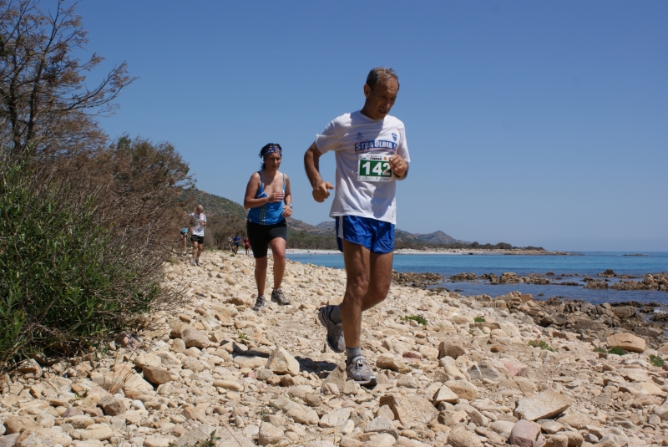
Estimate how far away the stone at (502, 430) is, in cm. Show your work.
Endpoints: (490, 423), (510, 432)
Real size ~ 12.8 cm
Apparent size = sqrt((510 - 490)**2 + (432 - 423)**2) = 22 px
Focal length ~ 550 px
Distance = focal length * real size / apparent size = 550 * 12.8 / 22 = 320.0 cm
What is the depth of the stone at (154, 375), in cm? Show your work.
Endpoints: (142, 373), (170, 376)
Real size ~ 18.0 cm
Apparent size = sqrt((170 - 142)**2 + (376 - 373)**2) = 28 px
Distance = focal length * real size / apparent size = 550 * 18.0 / 28 = 353.6 cm
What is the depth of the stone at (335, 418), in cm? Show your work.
Endpoints: (318, 421), (352, 409)
Real size ~ 20.6 cm
Apparent size = sqrt((352 - 318)**2 + (421 - 409)**2) = 36 px
Distance = focal length * real size / apparent size = 550 * 20.6 / 36 = 314.7 cm
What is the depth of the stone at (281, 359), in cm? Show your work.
Endpoints: (266, 365), (299, 365)
Real size ~ 23.7 cm
Apparent size = 299 - 266 = 33 px
Distance = focal length * real size / apparent size = 550 * 23.7 / 33 = 395.0 cm
